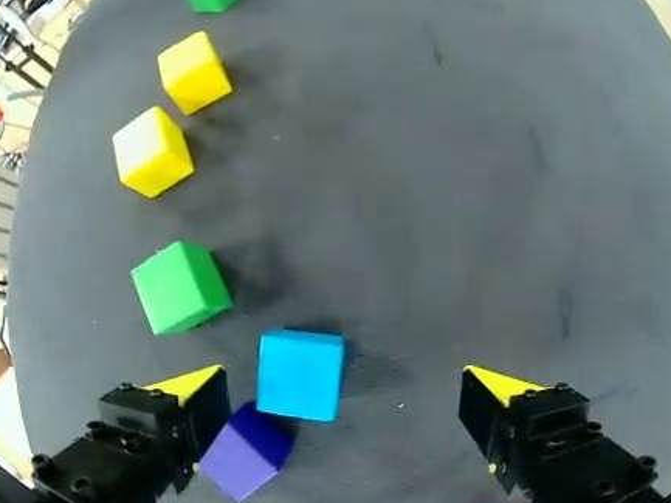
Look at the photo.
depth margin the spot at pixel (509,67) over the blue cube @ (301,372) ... 4.5 centimeters
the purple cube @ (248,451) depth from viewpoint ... 10.9 centimeters
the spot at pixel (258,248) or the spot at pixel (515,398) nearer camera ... The spot at pixel (515,398)
